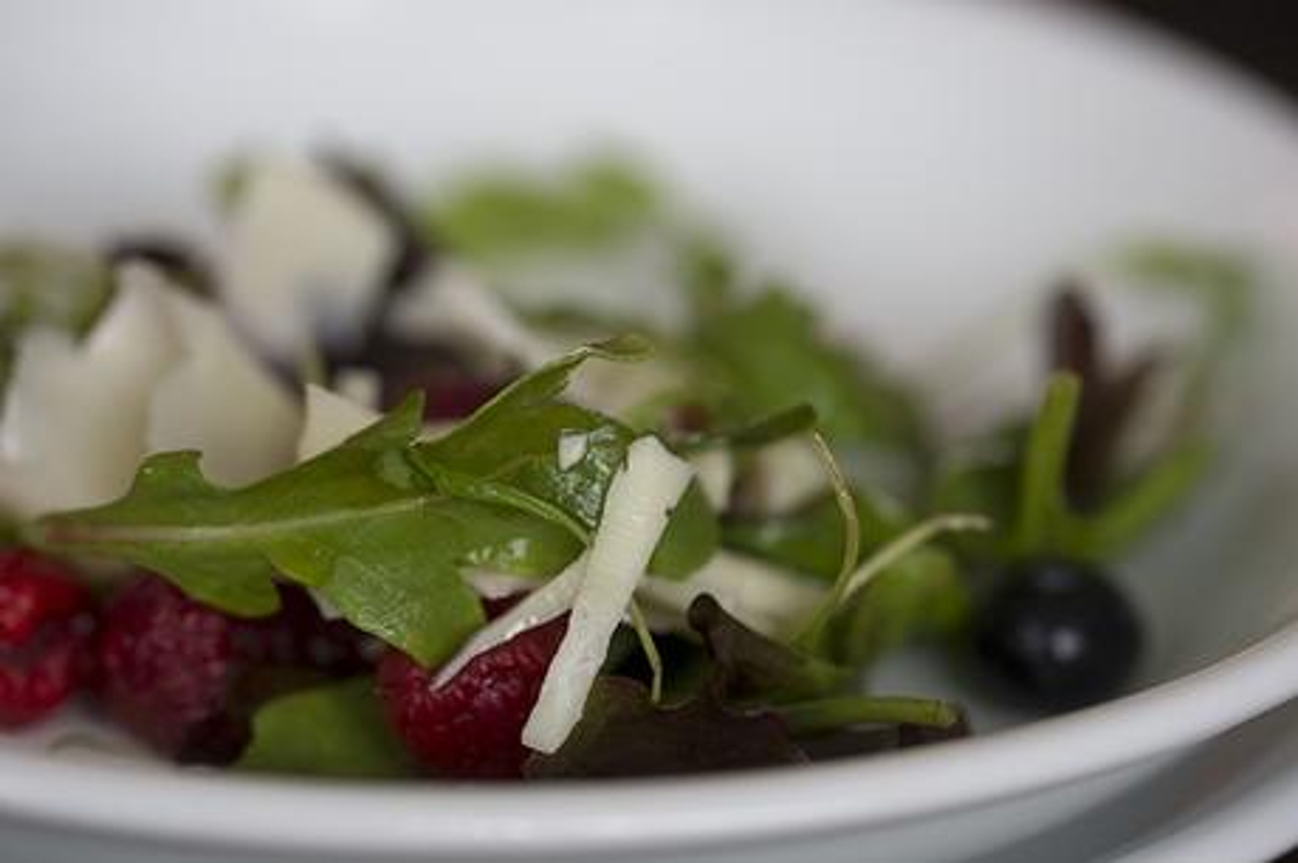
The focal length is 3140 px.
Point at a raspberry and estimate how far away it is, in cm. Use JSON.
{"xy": [210, 666], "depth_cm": 27.4}
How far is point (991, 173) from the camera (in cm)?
38.5
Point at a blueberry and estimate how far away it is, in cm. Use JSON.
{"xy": [1056, 635], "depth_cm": 30.5}
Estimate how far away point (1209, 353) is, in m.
0.353
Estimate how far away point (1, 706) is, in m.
0.277
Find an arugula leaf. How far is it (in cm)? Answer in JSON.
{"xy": [387, 514], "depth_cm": 26.1}
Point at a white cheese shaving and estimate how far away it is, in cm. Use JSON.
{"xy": [608, 585], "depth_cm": 25.5}
